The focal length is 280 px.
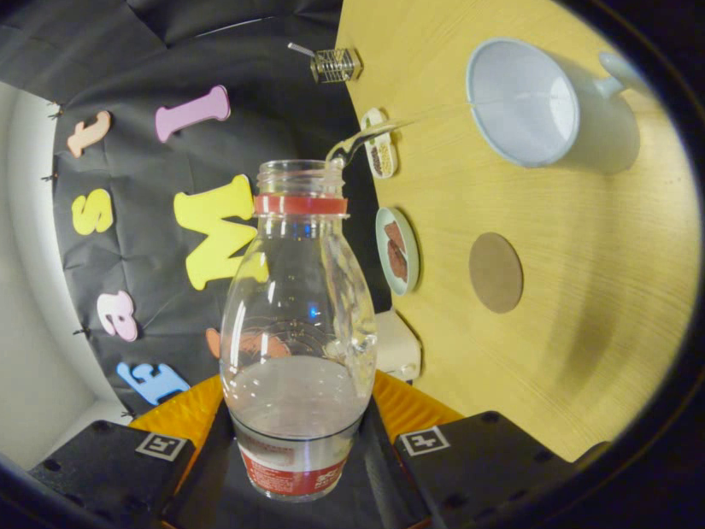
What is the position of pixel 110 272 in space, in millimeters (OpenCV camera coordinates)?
(-962, 43, 821)

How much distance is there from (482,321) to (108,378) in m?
1.622

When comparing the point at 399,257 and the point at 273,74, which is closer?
the point at 399,257

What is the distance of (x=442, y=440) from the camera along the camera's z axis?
2.80 inches

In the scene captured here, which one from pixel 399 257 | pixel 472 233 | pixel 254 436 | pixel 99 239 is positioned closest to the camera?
pixel 254 436

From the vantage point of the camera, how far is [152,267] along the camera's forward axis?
821 mm

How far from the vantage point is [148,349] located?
887mm

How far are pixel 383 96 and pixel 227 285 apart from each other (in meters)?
0.755

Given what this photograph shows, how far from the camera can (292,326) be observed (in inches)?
3.37

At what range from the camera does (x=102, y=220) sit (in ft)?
2.540

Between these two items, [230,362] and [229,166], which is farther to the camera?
[229,166]

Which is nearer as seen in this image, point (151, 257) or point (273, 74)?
point (273, 74)

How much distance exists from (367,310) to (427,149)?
14.06 inches

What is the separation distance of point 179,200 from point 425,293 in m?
0.808

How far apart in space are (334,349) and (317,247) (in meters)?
0.040

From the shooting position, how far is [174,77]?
2.166 ft

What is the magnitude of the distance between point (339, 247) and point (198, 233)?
864 millimetres

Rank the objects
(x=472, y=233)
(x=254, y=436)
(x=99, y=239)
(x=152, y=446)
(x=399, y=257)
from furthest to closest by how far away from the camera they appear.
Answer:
(x=99, y=239), (x=399, y=257), (x=472, y=233), (x=254, y=436), (x=152, y=446)

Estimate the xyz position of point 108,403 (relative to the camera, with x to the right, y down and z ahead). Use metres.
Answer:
(-1.403, 1.024, 0.993)

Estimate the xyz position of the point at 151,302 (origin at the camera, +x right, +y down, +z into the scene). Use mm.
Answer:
(-743, 172, 848)

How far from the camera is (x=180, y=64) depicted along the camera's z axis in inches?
25.41

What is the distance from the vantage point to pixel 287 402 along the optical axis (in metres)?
0.086

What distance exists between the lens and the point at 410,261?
0.488 meters
